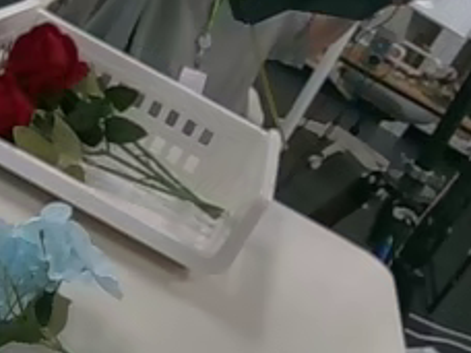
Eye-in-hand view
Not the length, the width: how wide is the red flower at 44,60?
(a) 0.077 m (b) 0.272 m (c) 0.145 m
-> a
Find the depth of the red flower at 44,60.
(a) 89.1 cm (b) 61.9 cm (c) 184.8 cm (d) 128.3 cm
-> a
